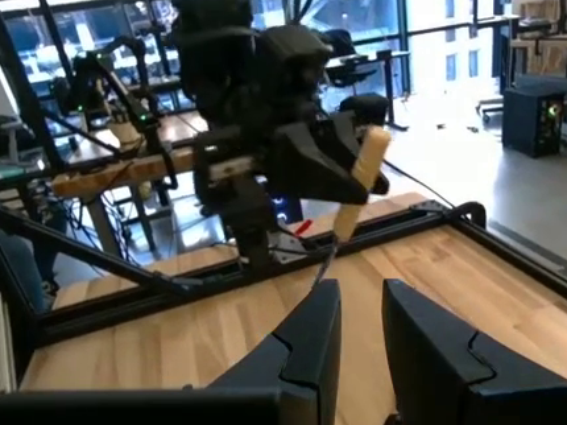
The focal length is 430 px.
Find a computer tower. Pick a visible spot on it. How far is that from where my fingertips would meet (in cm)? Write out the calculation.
Where the fingertips would meet: at (369, 300), depth ≈ 10.9 cm
Computer tower: at (533, 103), depth ≈ 324.7 cm
Ahead = object depth - fingertip depth = 324.7 - 10.9 = 313.8 cm
Right of the fingertips ≈ 155.5 cm
Down from the fingertips ≈ -95.4 cm
Distance = √(ahead² + right² + down²) = √(313.8² + 155.5² + (-95.4)²) = 363.0 cm
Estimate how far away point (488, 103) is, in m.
4.353
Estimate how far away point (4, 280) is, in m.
0.589
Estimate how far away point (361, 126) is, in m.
0.382
